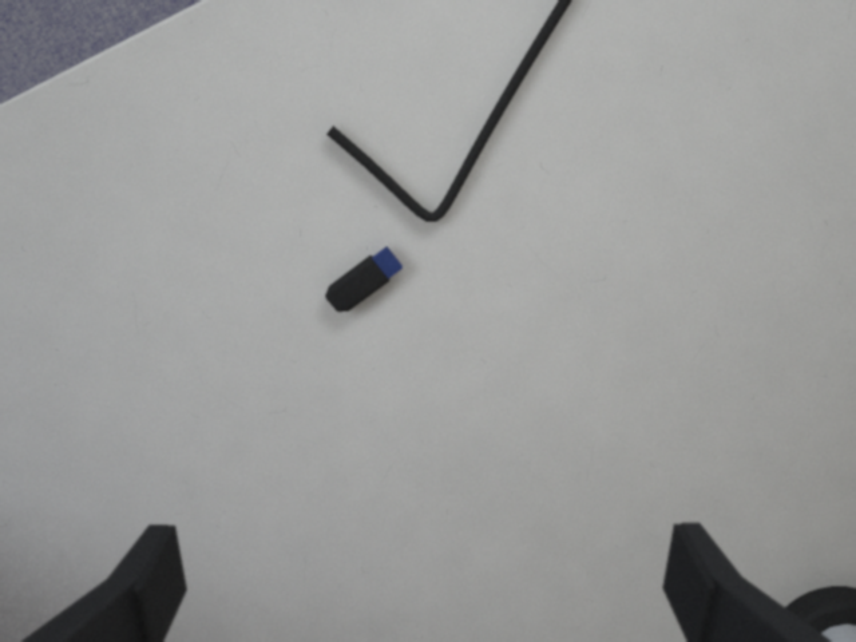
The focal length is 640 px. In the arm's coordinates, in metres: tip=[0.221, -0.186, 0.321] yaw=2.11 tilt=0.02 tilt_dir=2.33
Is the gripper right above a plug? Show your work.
Plug: pixel (363, 280)
Going straight down, the gripper lands at: (416, 241)
Gap right in the picture ≈ -0.034 m
Gap up in the picture ≈ -0.022 m
Picture right, in the arm's axes = (cos(yaw), sin(yaw)) = (cos(2.11), sin(2.11)) = (-0.513, 0.858)
Picture up, in the arm's axes = (-sin(yaw), cos(yaw)) = (-0.858, -0.513)
Move = gap right × picture right + gap up × picture up = -0.034 × (-0.513, 0.858) + (-0.022) × (-0.858, -0.513) = (0.036, -0.018) m
Target = tip + move = (0.221, -0.186) + (0.036, -0.018) = (0.257, -0.204) m
Length of the move = √(0.036² + (-0.018)²) = 0.040 m
Lined up (within 0.02 m)? 0.040 ≥ 0.02, so no
